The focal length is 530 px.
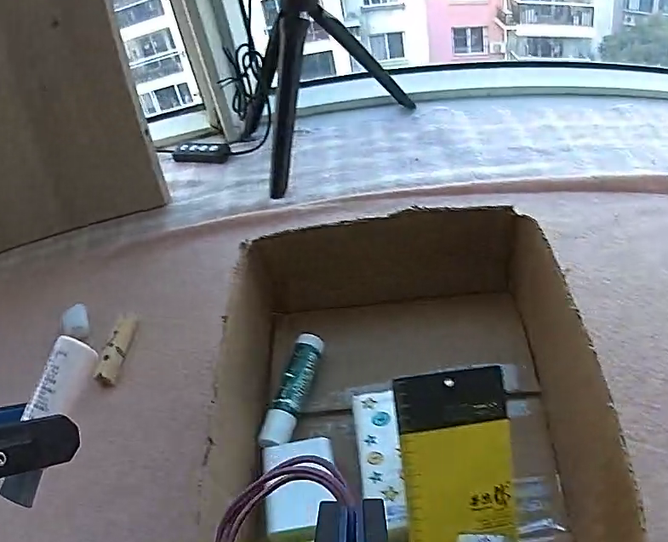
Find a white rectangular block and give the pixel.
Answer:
(299,492)

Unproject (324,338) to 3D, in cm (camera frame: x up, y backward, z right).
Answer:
(-3.8, -30.0, -0.5)

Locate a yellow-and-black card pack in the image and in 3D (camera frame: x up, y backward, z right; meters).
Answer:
(459, 450), at (-0.069, -0.195, 0.049)

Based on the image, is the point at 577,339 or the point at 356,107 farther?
the point at 356,107

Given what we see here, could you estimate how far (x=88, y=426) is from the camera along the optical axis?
0.290 m

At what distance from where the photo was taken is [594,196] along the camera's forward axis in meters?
0.370

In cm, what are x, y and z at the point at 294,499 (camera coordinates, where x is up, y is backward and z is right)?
(-9.6, -20.8, -1.7)

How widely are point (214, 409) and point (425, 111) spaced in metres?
0.390

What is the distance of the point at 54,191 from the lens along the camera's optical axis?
1.447ft

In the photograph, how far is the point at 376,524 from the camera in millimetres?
98

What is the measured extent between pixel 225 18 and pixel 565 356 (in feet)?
1.328

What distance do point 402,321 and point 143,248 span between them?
228 millimetres

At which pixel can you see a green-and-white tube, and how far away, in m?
[297, 386], 0.258 m

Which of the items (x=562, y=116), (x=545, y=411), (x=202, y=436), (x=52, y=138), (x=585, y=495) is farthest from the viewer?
(x=562, y=116)

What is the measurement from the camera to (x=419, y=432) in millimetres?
196

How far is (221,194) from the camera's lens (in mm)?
450

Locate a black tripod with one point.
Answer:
(293, 71)

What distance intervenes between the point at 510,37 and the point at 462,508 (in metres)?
0.489

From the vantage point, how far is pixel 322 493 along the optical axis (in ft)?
0.681

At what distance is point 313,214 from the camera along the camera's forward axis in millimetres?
397

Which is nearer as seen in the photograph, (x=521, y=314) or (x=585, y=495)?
(x=585, y=495)
